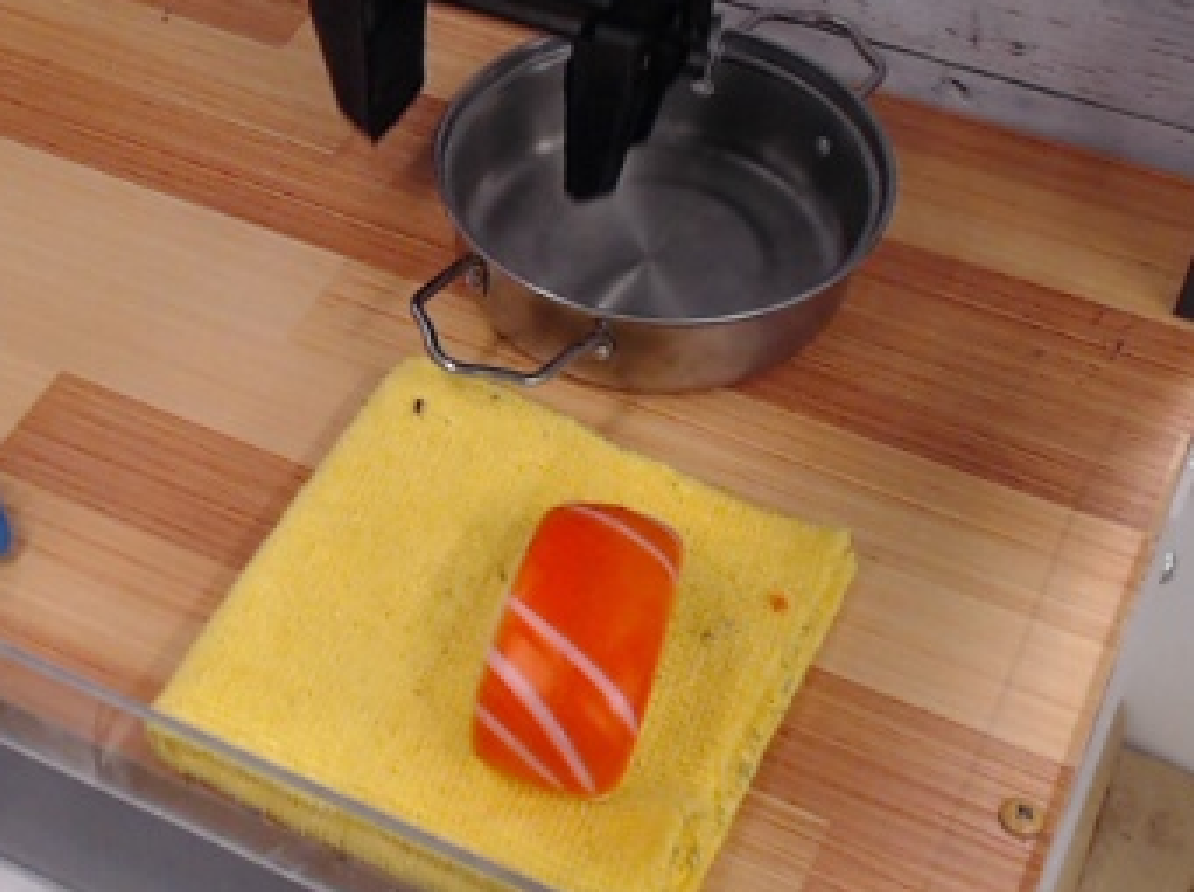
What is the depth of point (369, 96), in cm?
48.3
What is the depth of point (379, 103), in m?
0.490
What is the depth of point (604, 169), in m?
0.462
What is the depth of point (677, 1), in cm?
44.9
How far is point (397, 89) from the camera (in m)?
0.497
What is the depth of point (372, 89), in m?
0.484
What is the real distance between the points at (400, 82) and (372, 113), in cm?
1.4
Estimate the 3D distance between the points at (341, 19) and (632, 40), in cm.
6.9
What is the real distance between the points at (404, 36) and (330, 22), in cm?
2.6
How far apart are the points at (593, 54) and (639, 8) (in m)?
0.013
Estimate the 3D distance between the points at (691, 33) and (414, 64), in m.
0.084
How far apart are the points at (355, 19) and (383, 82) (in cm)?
2.5
